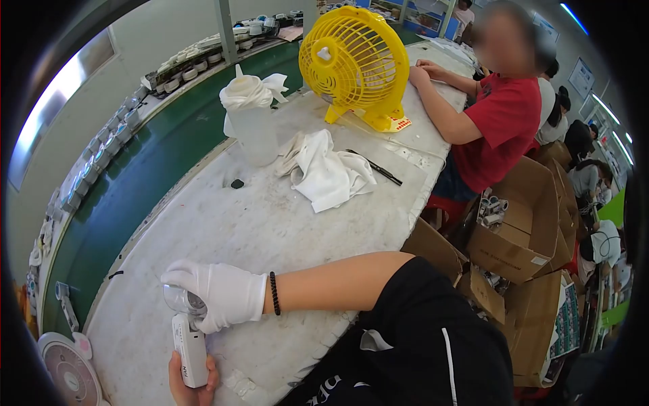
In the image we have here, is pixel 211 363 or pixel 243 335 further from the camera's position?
pixel 243 335

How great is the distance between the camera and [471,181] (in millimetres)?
641

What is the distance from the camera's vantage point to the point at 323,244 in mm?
327

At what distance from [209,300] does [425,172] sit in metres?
0.447

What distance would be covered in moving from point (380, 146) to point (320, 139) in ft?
0.491

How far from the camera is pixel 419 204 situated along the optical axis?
366mm

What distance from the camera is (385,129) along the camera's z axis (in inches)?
17.10

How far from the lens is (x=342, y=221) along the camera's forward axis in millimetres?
341

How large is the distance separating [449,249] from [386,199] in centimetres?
54.7

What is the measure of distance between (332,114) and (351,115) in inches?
2.66

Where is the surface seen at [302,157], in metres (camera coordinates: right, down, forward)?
(-0.035, -0.097, 0.339)

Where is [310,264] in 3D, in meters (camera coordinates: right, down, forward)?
(-0.020, 0.074, 0.311)

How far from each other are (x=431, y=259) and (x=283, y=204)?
72.1 cm

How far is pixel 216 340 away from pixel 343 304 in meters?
0.211

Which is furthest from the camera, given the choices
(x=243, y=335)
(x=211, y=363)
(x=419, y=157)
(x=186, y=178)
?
(x=419, y=157)

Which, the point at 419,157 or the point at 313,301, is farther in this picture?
the point at 419,157

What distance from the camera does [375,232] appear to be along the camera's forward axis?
1.094 feet

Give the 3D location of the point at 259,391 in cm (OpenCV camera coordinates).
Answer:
(-9.7, 26.4, 21.6)

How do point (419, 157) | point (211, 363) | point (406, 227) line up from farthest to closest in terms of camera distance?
point (419, 157) → point (406, 227) → point (211, 363)

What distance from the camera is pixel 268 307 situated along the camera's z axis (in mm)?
230

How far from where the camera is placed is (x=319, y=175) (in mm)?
351

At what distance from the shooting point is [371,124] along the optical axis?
1.483ft
